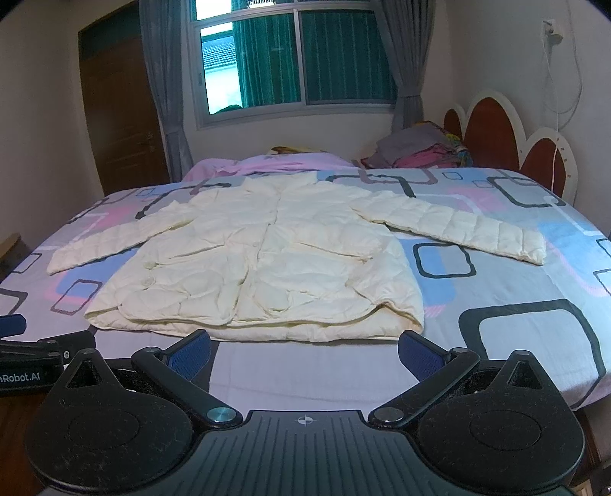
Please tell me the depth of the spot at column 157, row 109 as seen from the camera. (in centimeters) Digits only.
175.2
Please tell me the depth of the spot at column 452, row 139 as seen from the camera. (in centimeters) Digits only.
154.7
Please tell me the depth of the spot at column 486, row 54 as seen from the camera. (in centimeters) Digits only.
113.2
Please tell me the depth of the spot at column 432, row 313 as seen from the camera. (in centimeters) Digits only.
35.3
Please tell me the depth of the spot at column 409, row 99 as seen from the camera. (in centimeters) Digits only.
179.7
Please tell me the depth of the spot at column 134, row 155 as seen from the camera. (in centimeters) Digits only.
201.5
